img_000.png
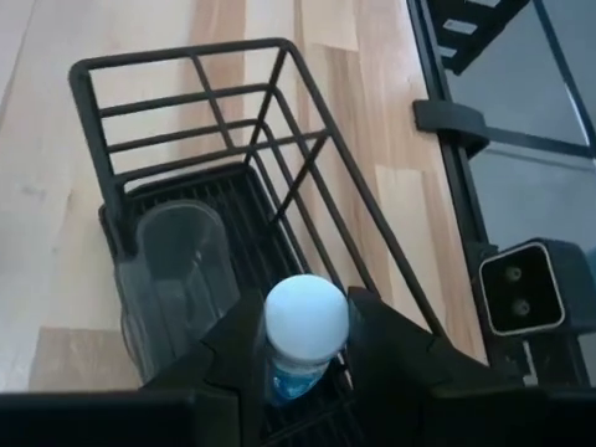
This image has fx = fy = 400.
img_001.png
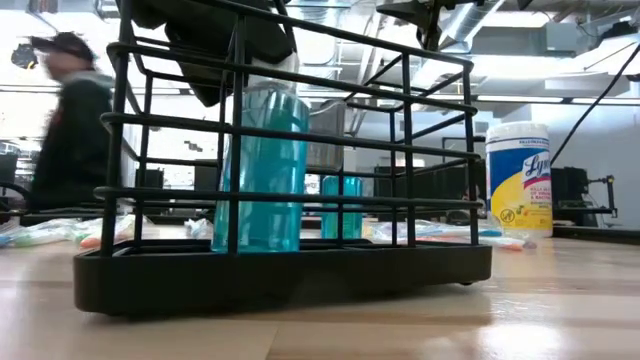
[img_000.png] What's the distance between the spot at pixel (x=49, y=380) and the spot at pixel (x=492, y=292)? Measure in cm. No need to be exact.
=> 23 cm
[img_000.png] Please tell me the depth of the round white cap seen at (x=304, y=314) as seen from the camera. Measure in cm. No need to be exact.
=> 10 cm
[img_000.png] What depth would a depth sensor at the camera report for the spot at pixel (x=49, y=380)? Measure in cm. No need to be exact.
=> 16 cm
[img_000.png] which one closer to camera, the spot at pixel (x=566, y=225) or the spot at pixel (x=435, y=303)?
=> The spot at pixel (x=435, y=303)
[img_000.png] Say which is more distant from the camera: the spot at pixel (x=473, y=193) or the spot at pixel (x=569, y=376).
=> The spot at pixel (x=473, y=193)
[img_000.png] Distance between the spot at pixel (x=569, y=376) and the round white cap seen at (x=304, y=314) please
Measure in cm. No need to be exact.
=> 18 cm
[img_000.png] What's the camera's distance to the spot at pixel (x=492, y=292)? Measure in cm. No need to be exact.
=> 23 cm
